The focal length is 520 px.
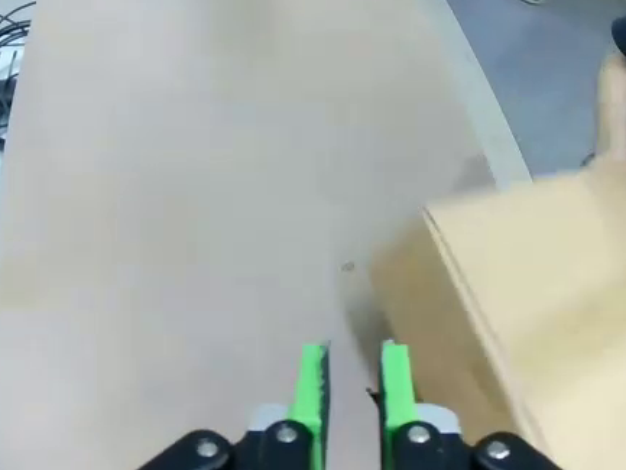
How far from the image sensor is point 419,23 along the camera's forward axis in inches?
30.53

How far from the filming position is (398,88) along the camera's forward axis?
68.3 centimetres

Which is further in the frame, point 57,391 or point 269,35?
point 269,35

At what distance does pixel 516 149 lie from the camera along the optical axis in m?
2.049

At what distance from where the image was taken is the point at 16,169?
18.65 inches

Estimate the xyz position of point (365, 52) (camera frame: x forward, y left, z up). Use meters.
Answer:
(0.700, -0.073, 0.259)

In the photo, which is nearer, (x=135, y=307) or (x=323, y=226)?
(x=135, y=307)

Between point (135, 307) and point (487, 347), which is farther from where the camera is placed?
point (135, 307)

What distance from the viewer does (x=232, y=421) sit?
42.6cm

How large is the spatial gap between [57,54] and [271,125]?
0.284 m

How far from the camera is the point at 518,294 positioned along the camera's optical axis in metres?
0.347

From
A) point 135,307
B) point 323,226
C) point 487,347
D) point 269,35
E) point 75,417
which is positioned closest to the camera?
point 487,347

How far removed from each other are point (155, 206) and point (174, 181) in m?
0.035

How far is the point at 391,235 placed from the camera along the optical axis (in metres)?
0.561

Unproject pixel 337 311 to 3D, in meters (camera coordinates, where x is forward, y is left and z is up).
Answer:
(0.503, -0.024, -0.075)

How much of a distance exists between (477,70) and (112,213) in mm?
2130

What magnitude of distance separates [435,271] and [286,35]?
457mm

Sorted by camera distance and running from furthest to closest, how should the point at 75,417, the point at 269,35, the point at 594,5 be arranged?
the point at 594,5 > the point at 269,35 > the point at 75,417

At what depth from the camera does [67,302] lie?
431 millimetres

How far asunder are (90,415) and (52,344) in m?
0.072

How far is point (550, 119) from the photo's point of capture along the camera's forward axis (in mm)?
2240

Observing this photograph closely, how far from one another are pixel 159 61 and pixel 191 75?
0.046m

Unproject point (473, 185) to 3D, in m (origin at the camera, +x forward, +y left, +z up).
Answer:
(0.636, -0.205, 0.063)
